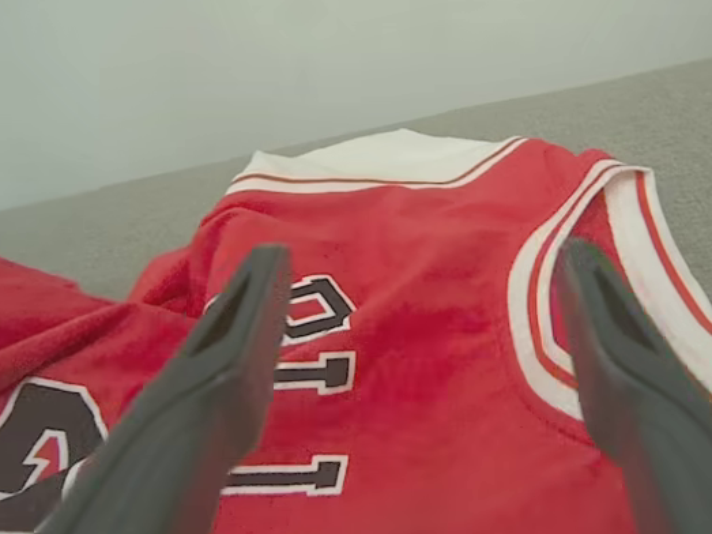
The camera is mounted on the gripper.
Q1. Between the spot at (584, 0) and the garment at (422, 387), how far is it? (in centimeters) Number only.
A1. 46.4

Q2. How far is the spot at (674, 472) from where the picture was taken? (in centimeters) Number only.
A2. 6.8

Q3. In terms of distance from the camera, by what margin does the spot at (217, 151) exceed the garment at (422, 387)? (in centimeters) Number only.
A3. 45.7

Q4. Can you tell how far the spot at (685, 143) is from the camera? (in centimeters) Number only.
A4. 32.1

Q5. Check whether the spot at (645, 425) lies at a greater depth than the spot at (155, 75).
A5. No

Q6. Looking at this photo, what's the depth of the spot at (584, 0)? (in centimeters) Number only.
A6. 55.6

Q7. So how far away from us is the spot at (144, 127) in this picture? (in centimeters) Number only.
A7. 68.2

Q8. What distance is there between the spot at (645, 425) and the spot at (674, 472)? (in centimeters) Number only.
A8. 0.7

